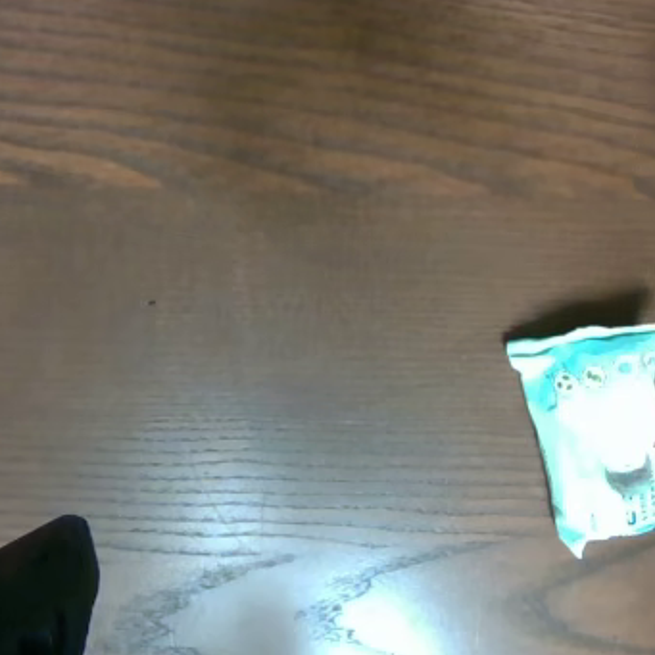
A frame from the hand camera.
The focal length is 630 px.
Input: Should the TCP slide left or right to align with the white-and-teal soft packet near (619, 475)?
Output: right
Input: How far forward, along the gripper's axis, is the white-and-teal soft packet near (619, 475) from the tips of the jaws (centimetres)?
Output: 18.4
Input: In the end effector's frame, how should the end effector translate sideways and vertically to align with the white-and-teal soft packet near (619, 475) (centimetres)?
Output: right 11.8; down 13.4
